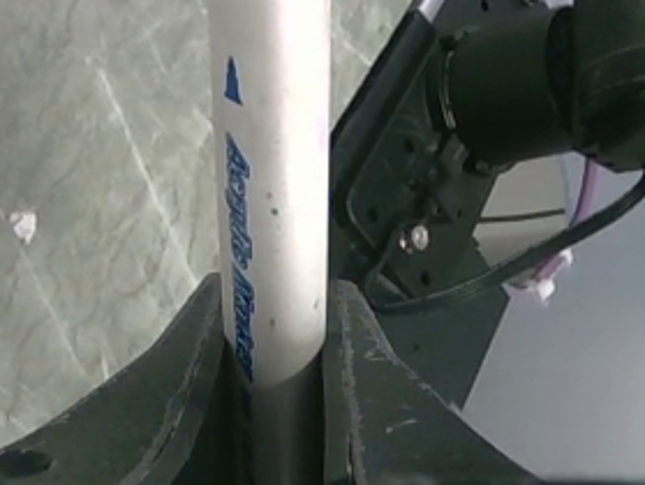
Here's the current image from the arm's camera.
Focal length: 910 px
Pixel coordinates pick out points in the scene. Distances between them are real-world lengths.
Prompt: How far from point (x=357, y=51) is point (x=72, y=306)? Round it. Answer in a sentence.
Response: Measured point to point, point (x=72, y=306) and point (x=357, y=51) are 0.17 metres apart.

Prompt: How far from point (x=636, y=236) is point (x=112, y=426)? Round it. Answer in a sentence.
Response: Measured point to point, point (x=112, y=426) and point (x=636, y=236) are 0.50 metres apart.

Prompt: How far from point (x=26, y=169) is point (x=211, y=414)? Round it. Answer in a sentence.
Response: Measured point to point, point (x=211, y=414) and point (x=26, y=169) are 0.19 metres apart.

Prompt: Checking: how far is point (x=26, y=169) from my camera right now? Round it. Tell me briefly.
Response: In camera coordinates, point (x=26, y=169) has a depth of 0.27 metres.

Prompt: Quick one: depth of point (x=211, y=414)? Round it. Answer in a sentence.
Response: The estimated depth of point (x=211, y=414) from the camera is 0.10 metres.

